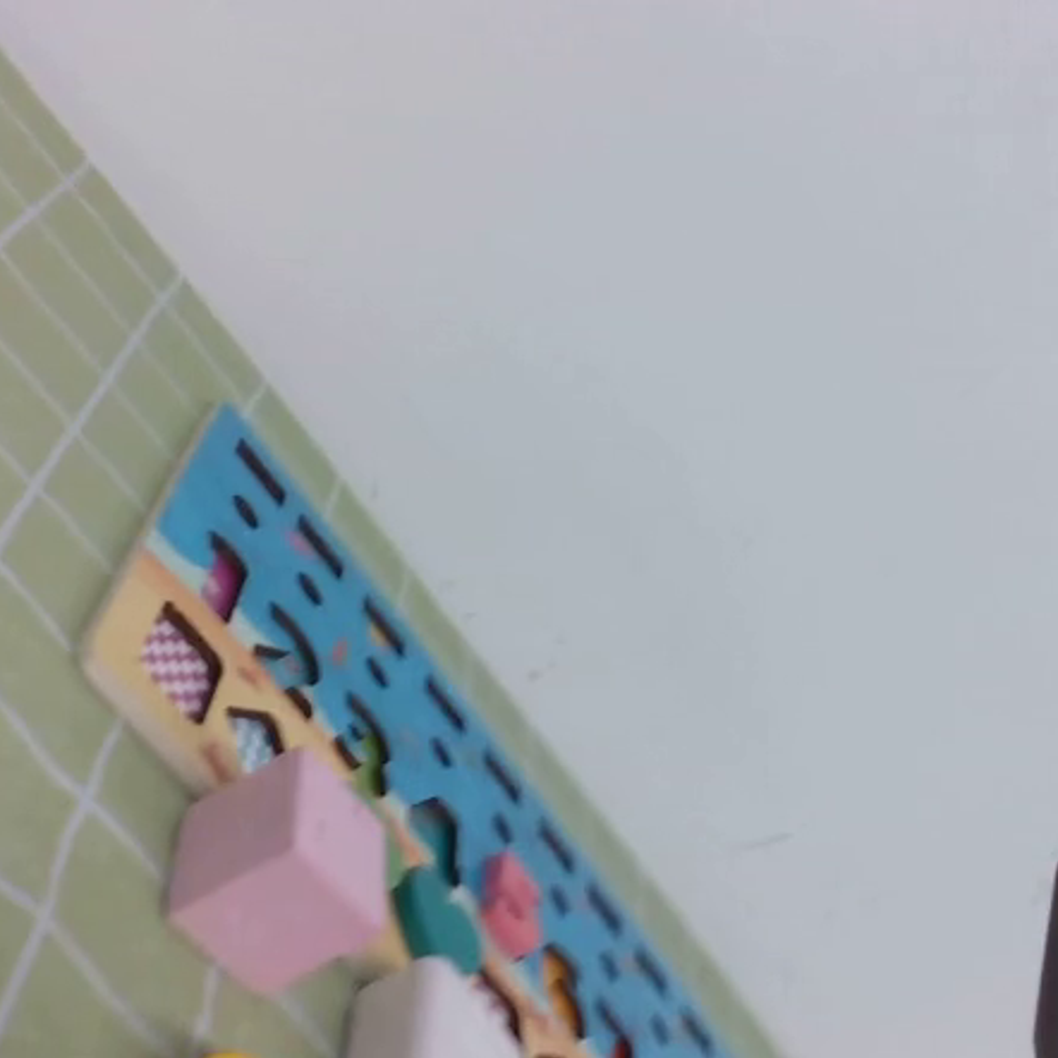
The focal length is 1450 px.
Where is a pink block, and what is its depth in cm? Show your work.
Position in the image: (278, 891)
Edges: (180, 928), (378, 821)
Size in the image = sqrt((378 - 180)^2 + (928 - 821)^2) = 225 px
Physical size ≈ 5.3 cm
Depth = focal length * physical size / size in the image = 1450 * 5.3 / 225 = 34.2 cm
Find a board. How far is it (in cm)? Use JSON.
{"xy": [245, 640], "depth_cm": 42.0}
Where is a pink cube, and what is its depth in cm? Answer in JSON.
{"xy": [511, 898], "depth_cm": 48.1}
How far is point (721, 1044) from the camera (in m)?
0.648
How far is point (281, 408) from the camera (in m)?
0.572
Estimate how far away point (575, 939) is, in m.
0.546
